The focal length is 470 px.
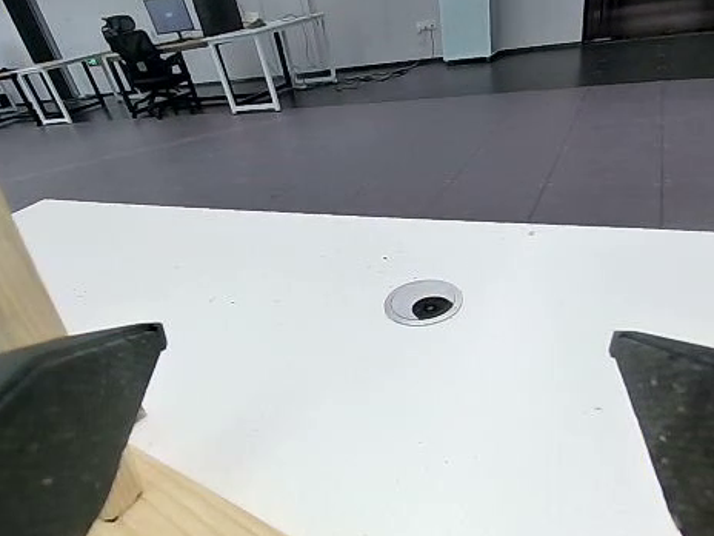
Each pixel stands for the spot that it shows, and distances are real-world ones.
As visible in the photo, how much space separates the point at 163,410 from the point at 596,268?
31.0 centimetres

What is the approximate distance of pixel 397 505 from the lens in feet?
0.671

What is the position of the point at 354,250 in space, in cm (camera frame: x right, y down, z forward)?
(-0.2, -1.6, 43.1)

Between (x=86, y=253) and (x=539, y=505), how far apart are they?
53.1 centimetres

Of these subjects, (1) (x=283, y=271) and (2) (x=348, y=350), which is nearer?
(2) (x=348, y=350)

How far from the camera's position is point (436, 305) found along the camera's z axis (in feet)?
1.087

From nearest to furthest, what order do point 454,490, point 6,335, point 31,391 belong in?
point 31,391
point 6,335
point 454,490

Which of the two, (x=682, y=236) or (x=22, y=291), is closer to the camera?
(x=22, y=291)

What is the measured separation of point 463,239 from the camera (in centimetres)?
40.8

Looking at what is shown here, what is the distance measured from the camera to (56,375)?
0.219 feet

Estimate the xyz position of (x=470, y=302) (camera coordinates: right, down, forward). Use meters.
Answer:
(0.081, 0.025, 0.327)

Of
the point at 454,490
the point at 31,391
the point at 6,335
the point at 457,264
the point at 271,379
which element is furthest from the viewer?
the point at 457,264

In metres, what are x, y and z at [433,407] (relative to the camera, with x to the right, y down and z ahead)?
(0.042, 0.077, 0.250)

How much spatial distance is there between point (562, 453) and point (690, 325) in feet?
0.413

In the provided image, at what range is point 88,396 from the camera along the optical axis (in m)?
0.074

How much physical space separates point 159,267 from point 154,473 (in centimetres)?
29.3

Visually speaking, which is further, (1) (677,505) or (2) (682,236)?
(2) (682,236)

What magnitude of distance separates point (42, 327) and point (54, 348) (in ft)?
0.386

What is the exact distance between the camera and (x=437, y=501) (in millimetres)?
203

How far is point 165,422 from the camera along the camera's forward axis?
28.4 cm

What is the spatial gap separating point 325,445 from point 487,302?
0.500 feet

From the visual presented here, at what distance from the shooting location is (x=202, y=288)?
42.2 centimetres

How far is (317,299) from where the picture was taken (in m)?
0.369
